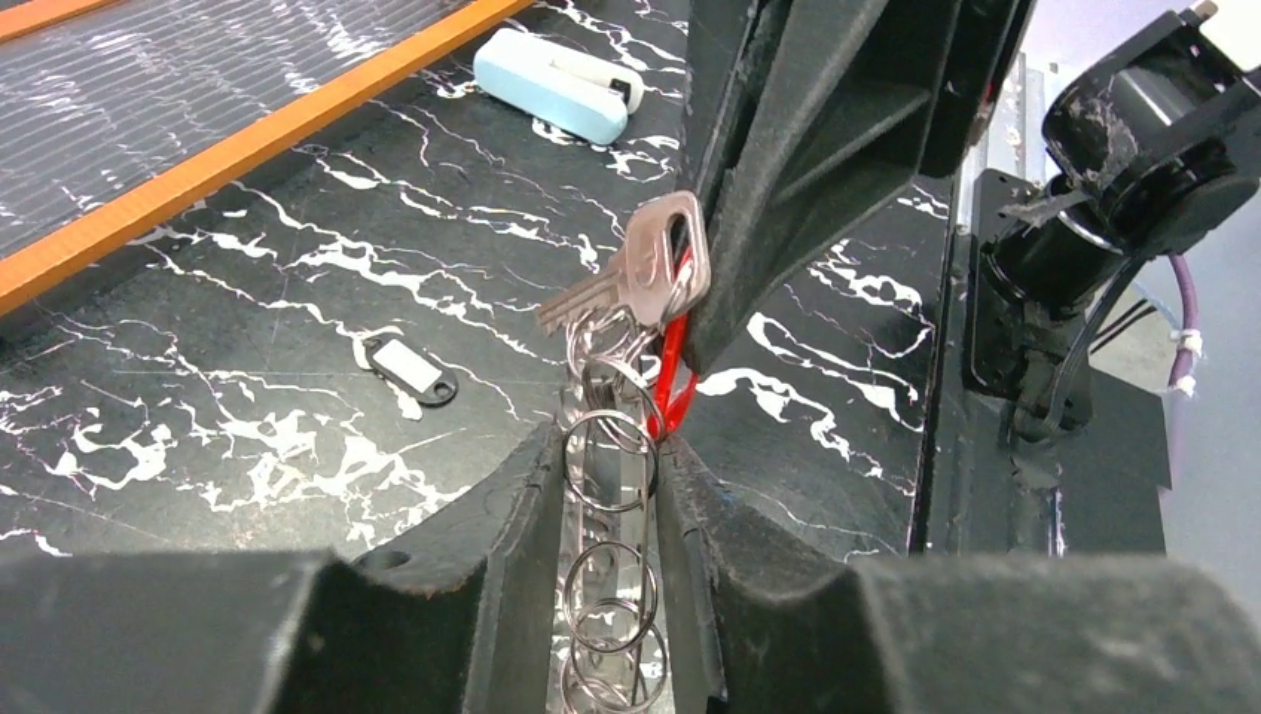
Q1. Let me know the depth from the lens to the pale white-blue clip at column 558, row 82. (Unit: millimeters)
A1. About 400 millimeters.

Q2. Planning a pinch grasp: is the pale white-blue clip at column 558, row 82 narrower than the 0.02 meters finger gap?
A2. Nope.

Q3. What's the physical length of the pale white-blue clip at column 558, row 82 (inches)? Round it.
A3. About 4 inches.

